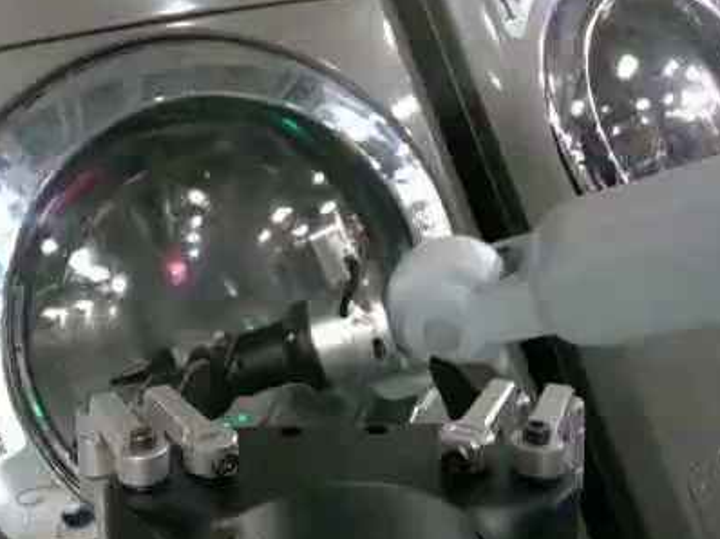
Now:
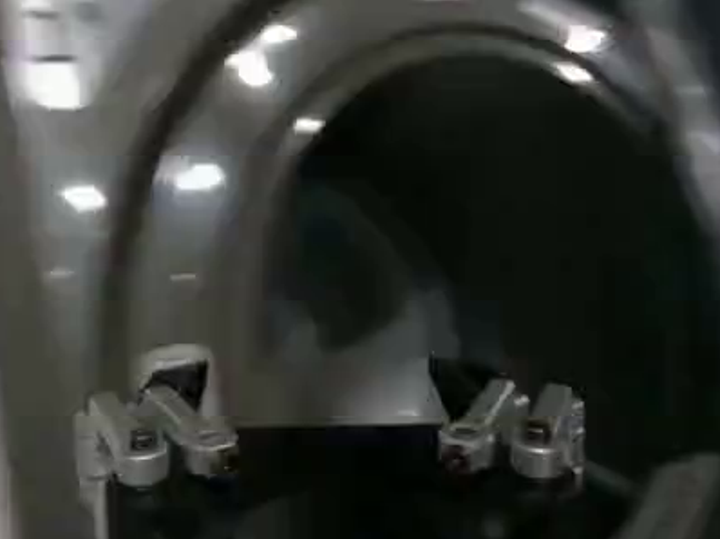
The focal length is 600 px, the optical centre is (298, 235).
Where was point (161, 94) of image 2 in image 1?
out of view
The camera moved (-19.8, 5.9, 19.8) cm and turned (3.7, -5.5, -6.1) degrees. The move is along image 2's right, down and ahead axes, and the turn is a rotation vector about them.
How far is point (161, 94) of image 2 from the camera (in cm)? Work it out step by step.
Match in image 1: out of view, so can't triangulate
Depth ≈ 34.3 cm
